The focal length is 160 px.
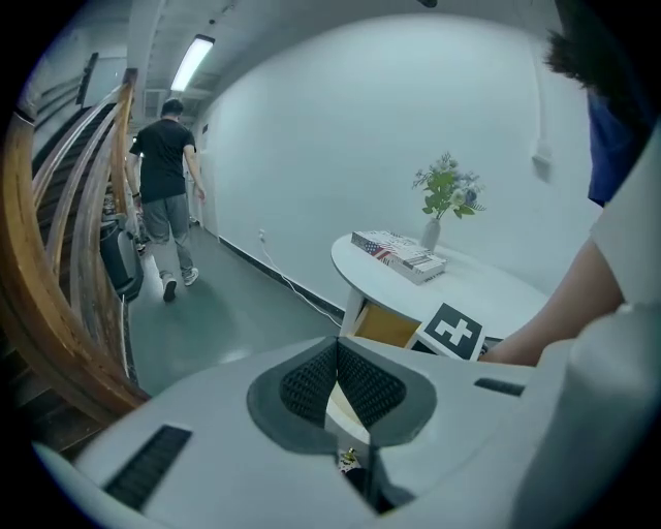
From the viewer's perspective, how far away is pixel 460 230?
1.899 ft

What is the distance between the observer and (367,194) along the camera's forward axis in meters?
0.767

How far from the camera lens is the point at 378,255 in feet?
1.292

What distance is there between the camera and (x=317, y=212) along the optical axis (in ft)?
3.162

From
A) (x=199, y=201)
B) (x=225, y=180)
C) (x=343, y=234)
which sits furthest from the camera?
(x=199, y=201)

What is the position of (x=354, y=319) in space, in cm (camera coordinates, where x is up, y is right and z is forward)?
(-17.2, 6.6, 45.1)

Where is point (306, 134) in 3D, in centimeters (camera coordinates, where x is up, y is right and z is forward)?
(82.4, -17.1, 82.9)

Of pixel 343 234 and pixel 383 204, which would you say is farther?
pixel 343 234

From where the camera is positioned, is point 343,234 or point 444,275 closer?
point 444,275

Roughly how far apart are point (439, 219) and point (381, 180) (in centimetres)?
38.1

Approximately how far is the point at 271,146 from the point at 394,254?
4.169ft

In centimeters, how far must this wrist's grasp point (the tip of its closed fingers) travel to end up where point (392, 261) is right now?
28.5

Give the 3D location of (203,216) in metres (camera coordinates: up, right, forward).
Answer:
(0.829, -2.303, 2.258)

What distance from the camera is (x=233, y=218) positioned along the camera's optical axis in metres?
1.597

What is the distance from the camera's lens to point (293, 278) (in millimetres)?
1295

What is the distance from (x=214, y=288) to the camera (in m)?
1.191

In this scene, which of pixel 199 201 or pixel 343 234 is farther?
pixel 199 201

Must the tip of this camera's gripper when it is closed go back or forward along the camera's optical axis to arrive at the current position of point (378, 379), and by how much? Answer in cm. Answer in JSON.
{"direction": "back", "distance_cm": 4.4}

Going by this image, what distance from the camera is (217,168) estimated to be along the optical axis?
1.581 m

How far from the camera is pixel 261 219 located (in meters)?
1.304

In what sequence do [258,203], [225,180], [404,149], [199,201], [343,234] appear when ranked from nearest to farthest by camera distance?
[404,149] → [343,234] → [258,203] → [225,180] → [199,201]

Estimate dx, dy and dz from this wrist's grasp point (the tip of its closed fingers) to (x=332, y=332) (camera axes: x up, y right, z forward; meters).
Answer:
(-0.431, -0.014, 0.921)

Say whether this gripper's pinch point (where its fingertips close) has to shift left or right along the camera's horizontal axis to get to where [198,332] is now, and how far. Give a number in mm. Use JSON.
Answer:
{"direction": "left", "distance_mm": 908}

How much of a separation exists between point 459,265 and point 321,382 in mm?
584

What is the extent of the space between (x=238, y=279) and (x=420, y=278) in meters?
1.548

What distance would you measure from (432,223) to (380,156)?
0.451m

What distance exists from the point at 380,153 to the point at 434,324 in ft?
2.671
